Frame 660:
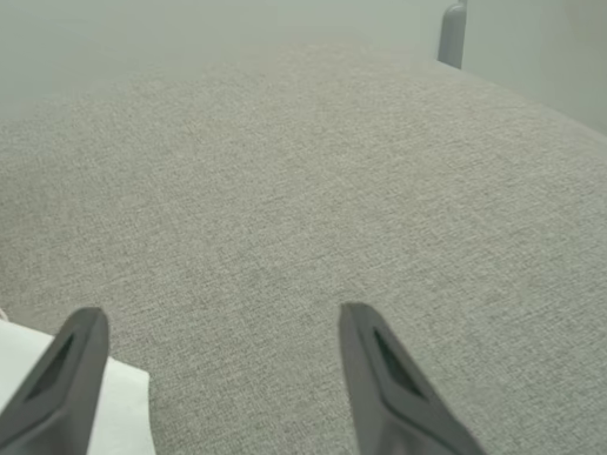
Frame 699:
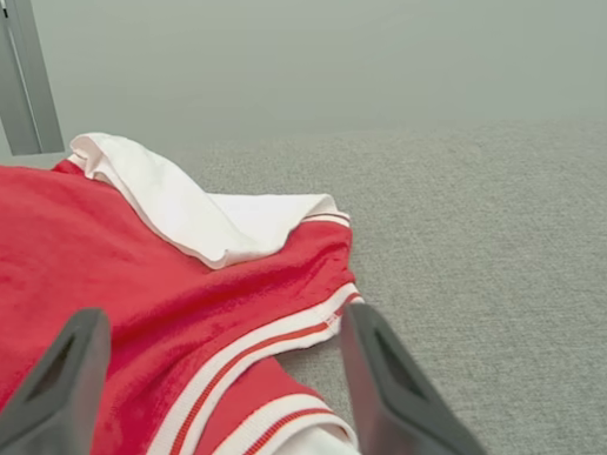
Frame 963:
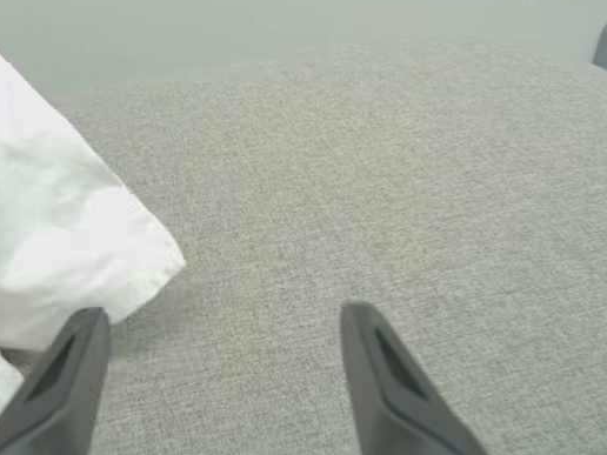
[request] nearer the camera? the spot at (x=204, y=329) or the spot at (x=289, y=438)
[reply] spot at (x=289, y=438)
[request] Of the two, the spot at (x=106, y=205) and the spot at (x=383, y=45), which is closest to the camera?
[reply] spot at (x=106, y=205)
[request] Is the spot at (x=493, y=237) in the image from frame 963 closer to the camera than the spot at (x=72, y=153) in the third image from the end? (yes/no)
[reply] Yes
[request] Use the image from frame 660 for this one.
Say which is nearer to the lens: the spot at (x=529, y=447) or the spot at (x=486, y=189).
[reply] spot at (x=529, y=447)
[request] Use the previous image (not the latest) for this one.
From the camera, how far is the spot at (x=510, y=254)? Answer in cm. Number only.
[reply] 30.2
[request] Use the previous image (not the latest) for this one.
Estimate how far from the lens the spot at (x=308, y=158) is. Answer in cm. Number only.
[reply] 40.0
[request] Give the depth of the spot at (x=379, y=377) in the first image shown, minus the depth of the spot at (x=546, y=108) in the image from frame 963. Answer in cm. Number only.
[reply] -28.8
